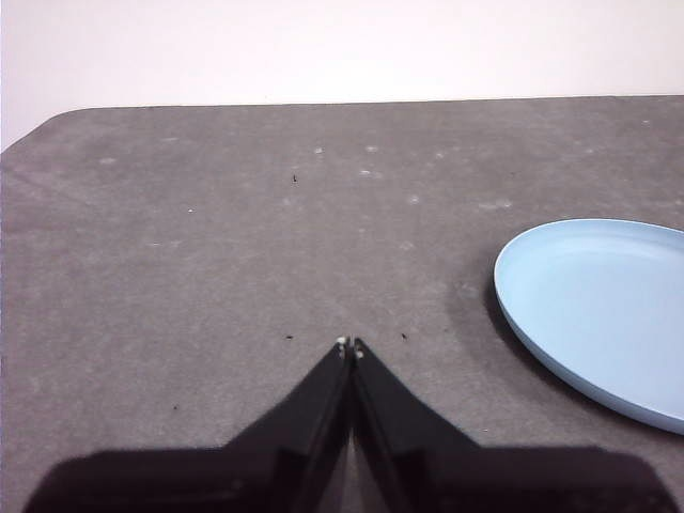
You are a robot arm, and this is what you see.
Which has more distance from the camera: the surface at [229, 111] or the surface at [80, 371]?
the surface at [229, 111]
Which has more distance from the camera: the surface at [488, 375] or the surface at [46, 282]?
the surface at [46, 282]
Which has more distance from the camera: the surface at [97, 424] or the surface at [571, 305]?
the surface at [571, 305]
Distance, the surface at [80, 371] to the surface at [571, 305]?
31.5 cm
Please report the distance between the lens and the surface at [152, 78].
72.1 cm
